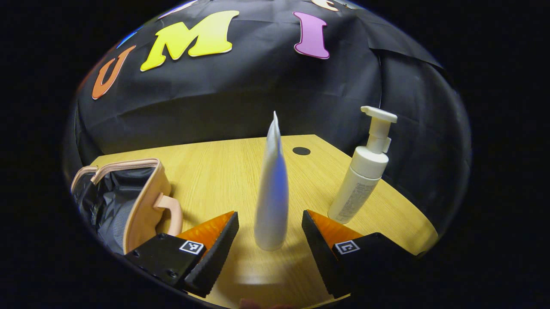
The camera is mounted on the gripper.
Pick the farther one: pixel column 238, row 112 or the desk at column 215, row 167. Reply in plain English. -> Of pixel column 238, row 112 and the desk at column 215, row 167, the one with the larger depth is pixel column 238, row 112.
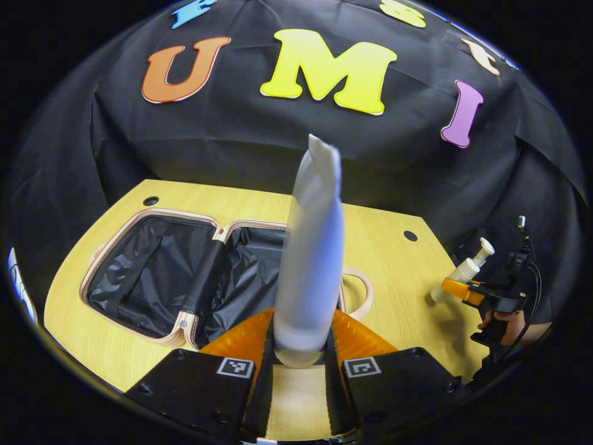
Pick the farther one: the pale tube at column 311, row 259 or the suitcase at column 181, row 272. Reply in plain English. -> Of the pale tube at column 311, row 259 and the suitcase at column 181, row 272, the one with the larger depth is the suitcase.
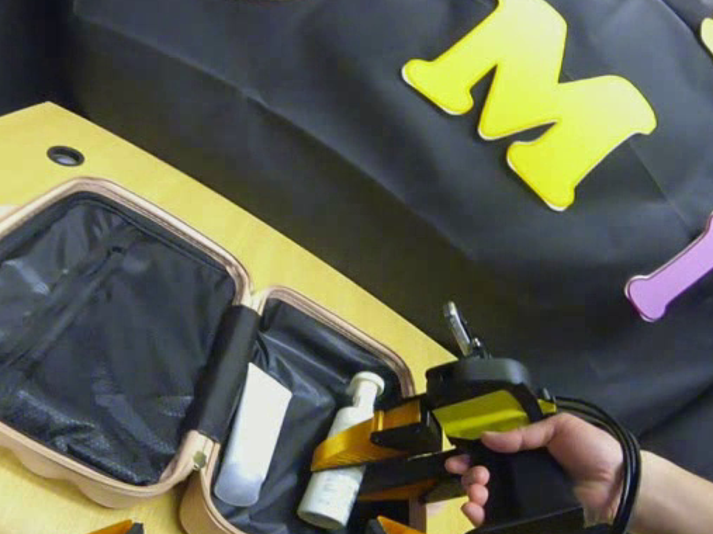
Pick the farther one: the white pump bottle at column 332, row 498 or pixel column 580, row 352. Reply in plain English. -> Of the white pump bottle at column 332, row 498 and pixel column 580, row 352, the one with the larger depth is pixel column 580, row 352.
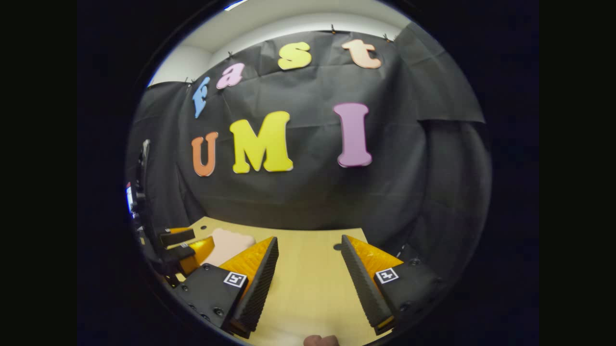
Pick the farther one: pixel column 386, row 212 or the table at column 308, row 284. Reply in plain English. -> Of pixel column 386, row 212 and the table at column 308, row 284, the one with the larger depth is pixel column 386, row 212.
